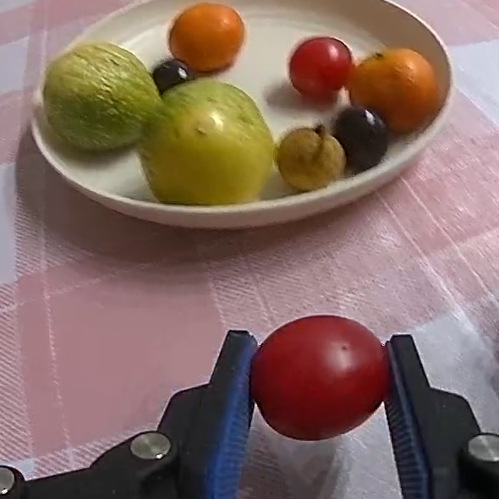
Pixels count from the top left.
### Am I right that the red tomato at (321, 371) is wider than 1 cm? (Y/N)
Y.

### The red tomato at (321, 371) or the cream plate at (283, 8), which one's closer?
The red tomato.

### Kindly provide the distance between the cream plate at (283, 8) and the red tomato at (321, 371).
28.6 cm.

